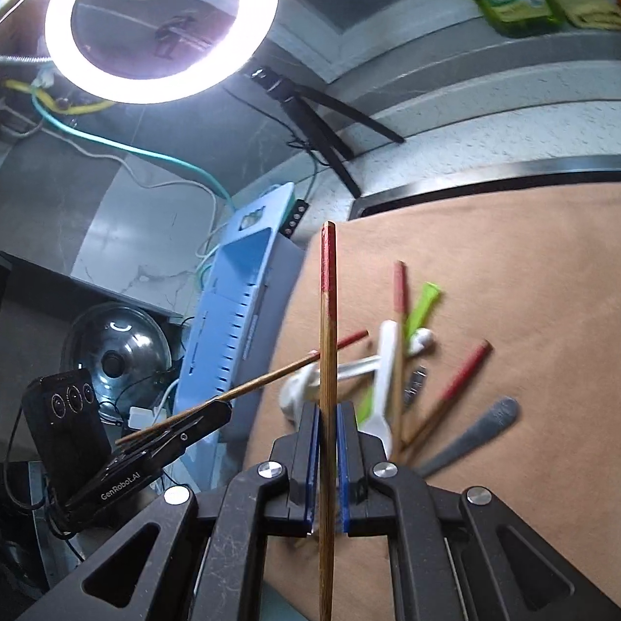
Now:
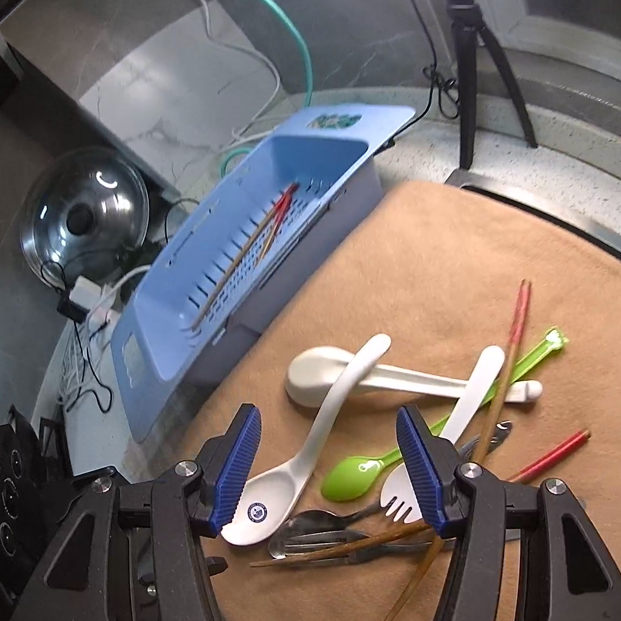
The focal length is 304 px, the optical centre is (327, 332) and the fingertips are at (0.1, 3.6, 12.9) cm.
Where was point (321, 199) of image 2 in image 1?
[257, 282]
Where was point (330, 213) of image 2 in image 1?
[269, 288]
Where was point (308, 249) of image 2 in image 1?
[267, 318]
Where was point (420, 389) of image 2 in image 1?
[353, 373]
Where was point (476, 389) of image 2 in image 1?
[385, 359]
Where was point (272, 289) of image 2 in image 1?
[255, 356]
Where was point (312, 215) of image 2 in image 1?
[255, 296]
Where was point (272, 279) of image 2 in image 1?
[251, 349]
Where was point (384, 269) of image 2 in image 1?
[315, 308]
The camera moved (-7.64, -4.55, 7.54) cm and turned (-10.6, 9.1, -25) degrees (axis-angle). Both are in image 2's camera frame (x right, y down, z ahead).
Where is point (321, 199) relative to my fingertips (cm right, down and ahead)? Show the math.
In image 1: (257, 282)
Lens distortion: small
With the camera's turn undone = (257, 282) rotated by (10.6, -9.1, 25) degrees = (244, 180)
Disparity in x = 244 - 321 = -77 px
Pixels from centre = 244 - 327 = -83 px
Depth = (focal length * move right - pixels from centre * move ahead) / disparity = (304 * (-7.64) - (-83) * 7.54) / (-77) = (-2322.56 - (-625.82)) / (-77) = -1696.74 / (-77) = 22.0 cm
Right of the camera: about -0.5 cm
Down from the camera: about -10.3 cm
From the fingertips = (right, down, depth) - fingertips = (-0.5, -10.3, 22.0) - (0.1, 3.6, 12.9) = (-0.6, -13.9, 9.1) cm
Would the fingertips close on that exact spot? no
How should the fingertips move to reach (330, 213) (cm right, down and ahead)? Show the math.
In image 1: (269, 288)
Lens distortion: small
With the camera's turn undone = (269, 288) rotated by (10.6, -9.1, 25) degrees = (254, 193)
Disparity in x = 254 - 330 = -76 px
Pixels from centre = 254 - 327 = -73 px
Depth = (focal length * move right - pixels from centre * move ahead) / disparity = (304 * (-7.64) - (-73) * 7.54) / (-76) = (-2322.56 - (-550.42)) / (-76) = -1772.14 / (-76) = 23.3 cm
Right of the camera: about 0.2 cm
Down from the camera: about -9.6 cm
From the fingertips = (right, down, depth) - fingertips = (0.2, -9.6, 23.3) - (0.1, 3.6, 12.9) = (0.1, -13.2, 10.4) cm
Would the fingertips close on that exact spot? no
